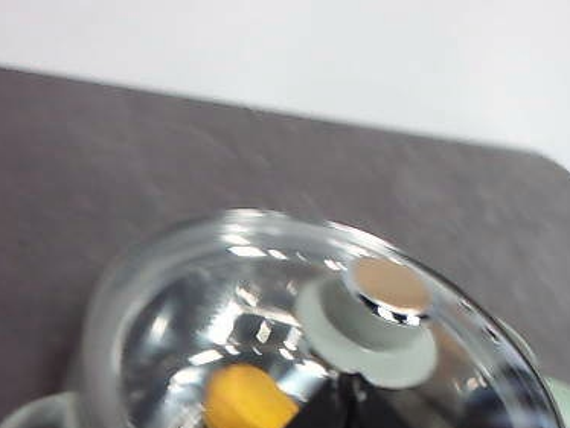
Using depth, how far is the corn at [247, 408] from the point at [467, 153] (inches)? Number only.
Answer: 27.8
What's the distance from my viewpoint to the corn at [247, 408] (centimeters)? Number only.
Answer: 36.1
